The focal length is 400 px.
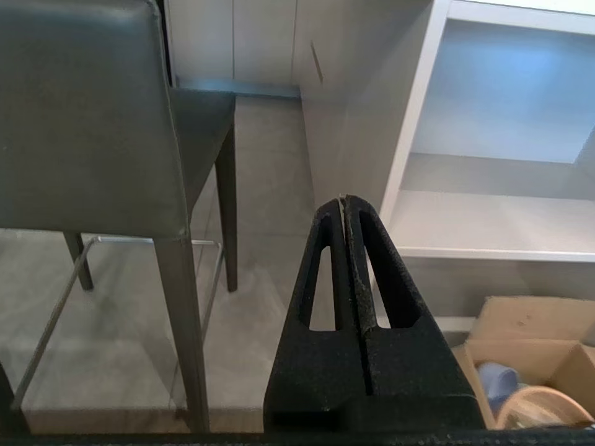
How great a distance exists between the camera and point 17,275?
114.4 cm

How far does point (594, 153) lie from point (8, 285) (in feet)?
5.008

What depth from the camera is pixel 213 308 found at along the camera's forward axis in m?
1.105

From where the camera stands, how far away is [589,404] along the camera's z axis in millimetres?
769

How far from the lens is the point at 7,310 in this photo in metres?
1.051

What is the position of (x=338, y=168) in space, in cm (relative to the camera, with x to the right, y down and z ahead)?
(10.0, -12.9, 95.0)

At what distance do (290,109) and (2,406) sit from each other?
1.851 metres

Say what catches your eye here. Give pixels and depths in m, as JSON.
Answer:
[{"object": "grey stool", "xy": [38, 111], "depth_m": 0.404}]

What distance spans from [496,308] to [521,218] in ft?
0.571

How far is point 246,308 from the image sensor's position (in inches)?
43.73

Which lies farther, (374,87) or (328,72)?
(328,72)

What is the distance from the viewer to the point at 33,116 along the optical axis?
0.407 metres

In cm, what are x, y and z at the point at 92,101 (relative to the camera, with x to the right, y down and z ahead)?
(-20.1, -11.9, 39.9)

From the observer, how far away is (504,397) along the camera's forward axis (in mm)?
782

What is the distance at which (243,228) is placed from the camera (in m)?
1.383

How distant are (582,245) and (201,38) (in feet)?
6.728

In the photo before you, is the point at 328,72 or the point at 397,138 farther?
the point at 328,72
